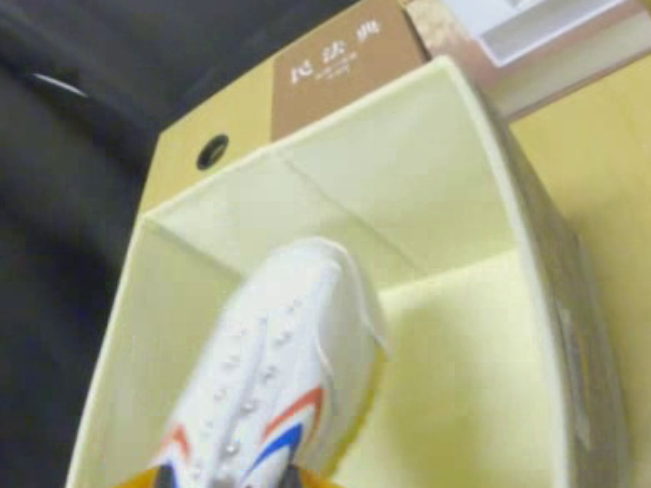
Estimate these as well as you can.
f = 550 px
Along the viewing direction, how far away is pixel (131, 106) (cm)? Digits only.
97.3

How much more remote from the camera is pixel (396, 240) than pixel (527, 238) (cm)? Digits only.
16.6

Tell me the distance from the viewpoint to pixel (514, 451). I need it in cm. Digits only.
25.9

